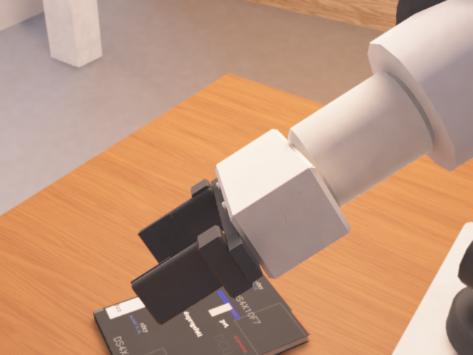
Input: Tell me how far into the scene the book at pixel [206, 326] sits, measured from the camera. Report lengths in cm. Tell me briefly.
Output: Depth: 69.1 centimetres.
Input: Who's closer to the camera, pixel [470, 188] or pixel [233, 57]? Tell me briefly.
Output: Pixel [470, 188] is closest.
Input: Check whether the distance from the camera to pixel [256, 327] is below 88 centimetres.
Output: Yes
Input: how far pixel [222, 336] from the book at pixel [206, 326]
Report lengths in cm. Tell me briefly.
Output: About 2.2 centimetres.
Input: Compute the norm of the vector from pixel [342, 148] to pixel [470, 188]. Report lengths in cm. Tell me briefly.
Output: I'd say 73.4 centimetres.
Input: When you look at this picture and think about how far things are from the camera, which would you say is nearer, pixel [342, 148] or pixel [400, 274]? Tell me briefly.
Output: Pixel [342, 148] is in front.
Input: Pixel [222, 336] is further than pixel [279, 265] by how much (cm)? Tell me briefly.
Output: Looks like 43.3 centimetres.
